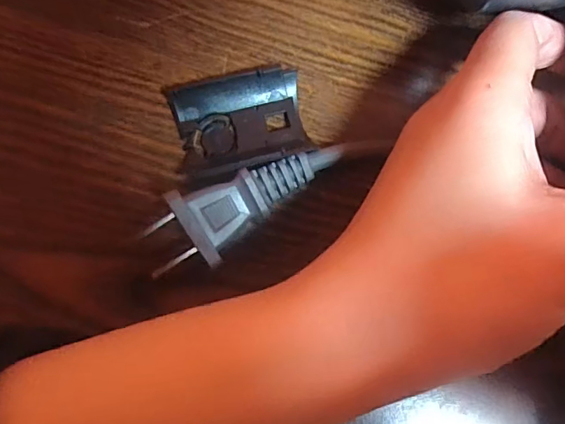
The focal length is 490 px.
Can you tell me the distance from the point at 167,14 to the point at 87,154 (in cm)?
5.5

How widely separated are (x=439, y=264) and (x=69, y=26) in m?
0.145

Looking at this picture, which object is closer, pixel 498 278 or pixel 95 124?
pixel 498 278

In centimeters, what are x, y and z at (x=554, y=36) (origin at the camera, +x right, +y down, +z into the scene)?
(8.2, -5.3, 14.4)

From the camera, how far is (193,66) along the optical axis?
6.73 inches

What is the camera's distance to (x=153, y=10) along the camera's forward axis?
17.3cm

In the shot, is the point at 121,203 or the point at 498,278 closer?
the point at 498,278

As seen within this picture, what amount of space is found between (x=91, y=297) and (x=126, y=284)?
12mm

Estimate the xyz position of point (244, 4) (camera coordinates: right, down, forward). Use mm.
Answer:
(-13, -72, 174)

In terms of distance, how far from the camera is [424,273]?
107 millimetres

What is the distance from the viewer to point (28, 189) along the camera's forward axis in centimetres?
16.6

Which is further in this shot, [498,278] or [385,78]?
[385,78]

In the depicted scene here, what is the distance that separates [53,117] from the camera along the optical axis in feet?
0.551

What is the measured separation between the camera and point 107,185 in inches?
6.59

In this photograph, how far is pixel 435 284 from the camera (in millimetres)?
105

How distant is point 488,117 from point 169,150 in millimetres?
102

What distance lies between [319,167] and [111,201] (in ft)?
0.227

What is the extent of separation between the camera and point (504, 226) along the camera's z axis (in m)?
0.105

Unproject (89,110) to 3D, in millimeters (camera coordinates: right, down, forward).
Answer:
(-64, -34, 169)

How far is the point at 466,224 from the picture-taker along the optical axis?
10.7cm

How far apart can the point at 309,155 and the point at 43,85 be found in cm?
9.1
